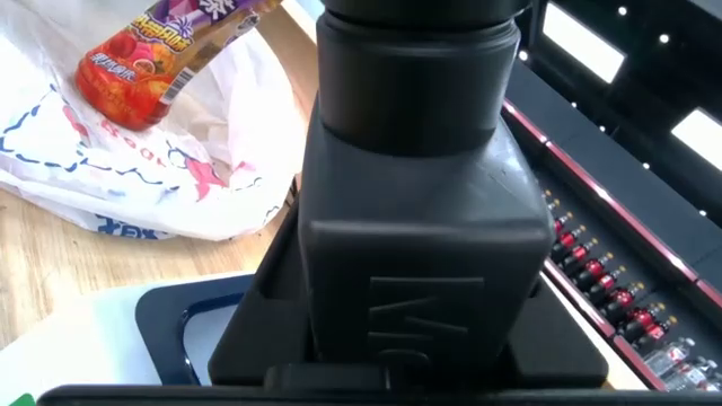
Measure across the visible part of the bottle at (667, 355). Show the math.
Physical size ≈ 26.8 cm
Opposite edges: (650, 368), (691, 339)
Size in pixels = √((691 - 650)² + (368 - 339)²) = 50 px
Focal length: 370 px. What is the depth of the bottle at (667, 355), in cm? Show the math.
Depth = focal length × physical size / size in pixels = 370 × 26.8 / 50 = 198.3 cm
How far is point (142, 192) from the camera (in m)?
0.184
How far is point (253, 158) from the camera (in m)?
0.351
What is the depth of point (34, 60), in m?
0.248
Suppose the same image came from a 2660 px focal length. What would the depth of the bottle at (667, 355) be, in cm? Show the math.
Depth = focal length × physical size / size in pixels = 2660 × 26.8 / 50 = 1425.8 cm
